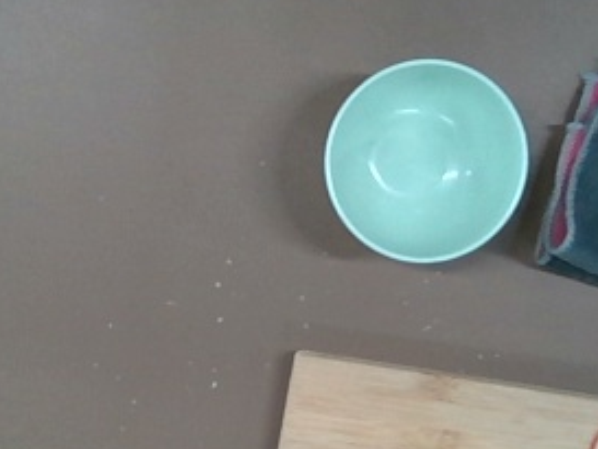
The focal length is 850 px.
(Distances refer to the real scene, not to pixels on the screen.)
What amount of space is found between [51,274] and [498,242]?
29.8cm

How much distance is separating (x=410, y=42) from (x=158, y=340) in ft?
0.838

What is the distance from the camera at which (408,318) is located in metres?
0.572

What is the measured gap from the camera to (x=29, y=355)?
55.9cm

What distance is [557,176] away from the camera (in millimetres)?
552

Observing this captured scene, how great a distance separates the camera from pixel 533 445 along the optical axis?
0.568m

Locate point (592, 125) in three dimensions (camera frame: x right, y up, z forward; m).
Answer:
(0.182, 0.061, 0.548)

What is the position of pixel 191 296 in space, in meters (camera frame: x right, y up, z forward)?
(-0.072, -0.049, 0.562)

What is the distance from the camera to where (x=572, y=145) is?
553 mm

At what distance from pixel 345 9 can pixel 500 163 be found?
139mm

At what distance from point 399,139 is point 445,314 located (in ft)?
0.399

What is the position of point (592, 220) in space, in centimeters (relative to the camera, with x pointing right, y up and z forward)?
(18.1, 0.2, 54.2)

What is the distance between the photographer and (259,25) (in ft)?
1.810

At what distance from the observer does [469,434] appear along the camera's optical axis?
0.566 m

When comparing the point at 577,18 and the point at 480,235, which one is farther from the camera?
the point at 577,18

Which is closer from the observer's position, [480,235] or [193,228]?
[480,235]

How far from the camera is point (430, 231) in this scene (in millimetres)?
537

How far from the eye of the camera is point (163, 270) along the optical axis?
56.0cm

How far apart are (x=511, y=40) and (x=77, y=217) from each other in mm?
304

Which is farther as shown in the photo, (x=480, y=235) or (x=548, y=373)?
(x=548, y=373)

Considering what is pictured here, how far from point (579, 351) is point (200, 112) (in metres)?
0.298
